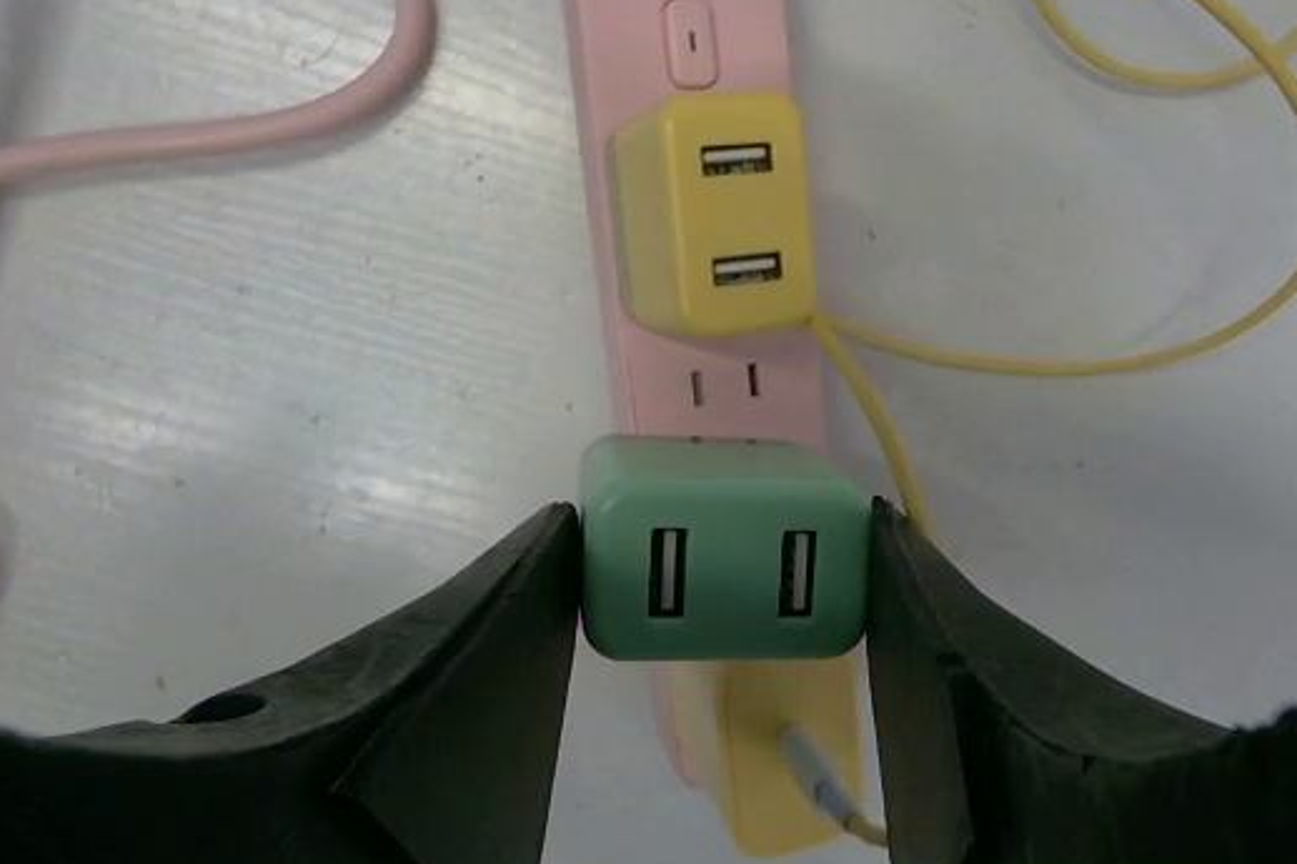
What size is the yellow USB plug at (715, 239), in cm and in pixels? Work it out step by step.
Real size: about 3.8 cm
Opposite edges: (703, 97), (723, 334)
Size in the image = sqrt((723 - 703)^2 + (334 - 97)^2) = 238 px
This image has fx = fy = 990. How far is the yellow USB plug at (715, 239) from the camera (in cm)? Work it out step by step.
Depth = focal length * real size / size in the image = 990 * 3.8 / 238 = 15.8 cm
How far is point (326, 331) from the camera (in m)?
0.229
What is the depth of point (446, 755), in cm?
8.6
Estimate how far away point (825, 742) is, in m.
0.192
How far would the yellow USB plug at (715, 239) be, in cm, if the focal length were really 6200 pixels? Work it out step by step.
Depth = focal length * real size / size in the image = 6200 * 3.8 / 238 = 99.0 cm
